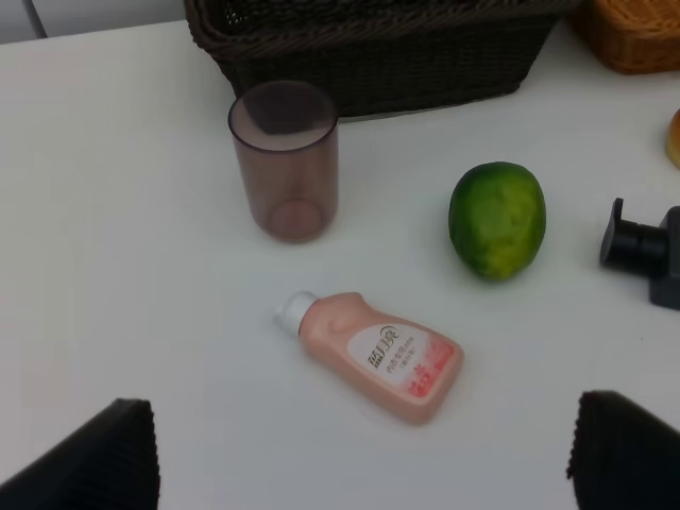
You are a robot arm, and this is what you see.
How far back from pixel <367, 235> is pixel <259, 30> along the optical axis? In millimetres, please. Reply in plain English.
From the viewpoint, pixel <259, 30> is farther than pixel <367, 235> by approximately 121 mm.

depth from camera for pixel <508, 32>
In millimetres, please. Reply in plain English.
From the lens, pixel <508, 32> is about 486 mm away.

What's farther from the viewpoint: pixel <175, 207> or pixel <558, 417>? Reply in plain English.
From the camera's viewpoint, the farther of pixel <175, 207> and pixel <558, 417> is pixel <175, 207>.

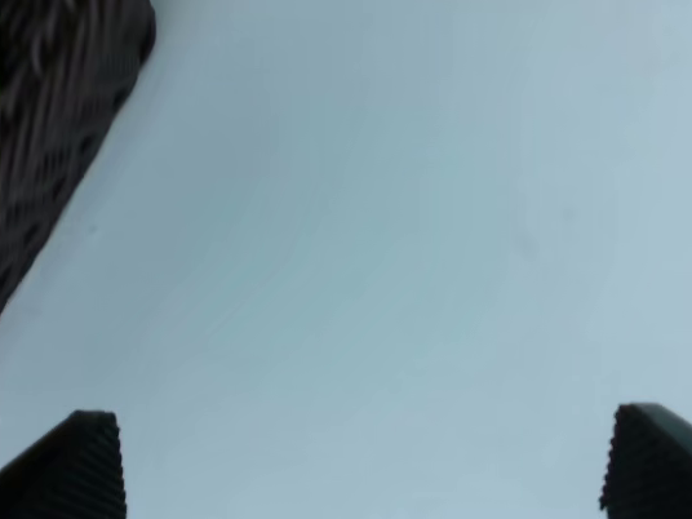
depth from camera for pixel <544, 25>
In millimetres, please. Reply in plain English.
From the lens, pixel <544, 25> is about 264 mm away.

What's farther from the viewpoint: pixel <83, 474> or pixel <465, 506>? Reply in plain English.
From the camera's viewpoint, the farther of pixel <83, 474> and pixel <465, 506> is pixel <465, 506>.

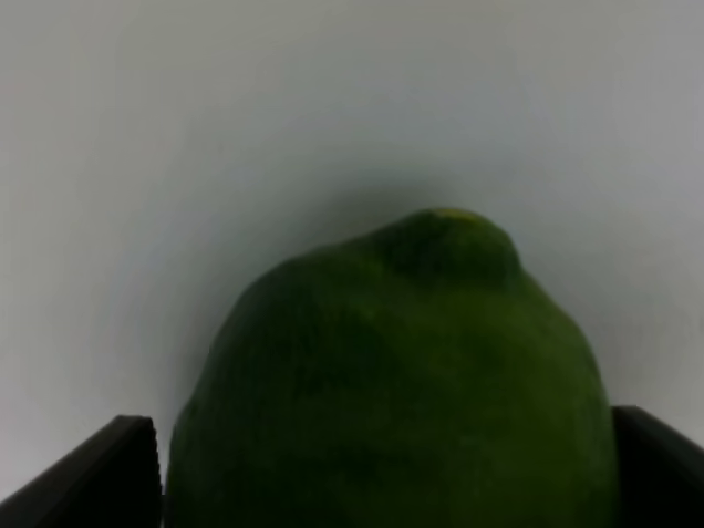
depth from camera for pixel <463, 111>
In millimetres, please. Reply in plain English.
From the lens, pixel <463, 111> is about 123 mm away.

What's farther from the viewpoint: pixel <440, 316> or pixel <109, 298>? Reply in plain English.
From the camera's viewpoint, the farther of pixel <440, 316> and pixel <109, 298> is pixel <109, 298>.

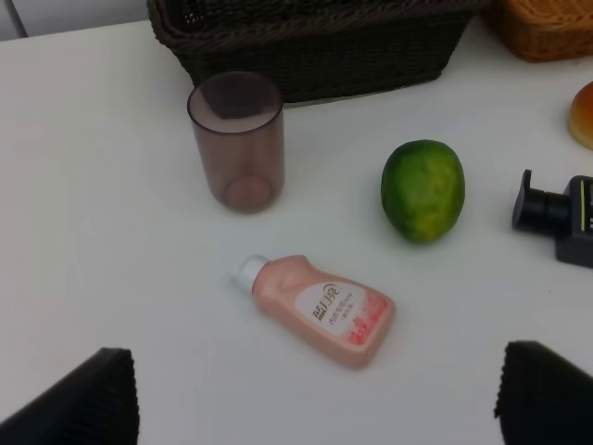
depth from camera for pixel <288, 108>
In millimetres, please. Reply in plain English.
From the lens, pixel <288, 108> is about 543 mm away.

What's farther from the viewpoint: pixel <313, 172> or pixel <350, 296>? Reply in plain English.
From the camera's viewpoint, the farther of pixel <313, 172> and pixel <350, 296> is pixel <313, 172>.

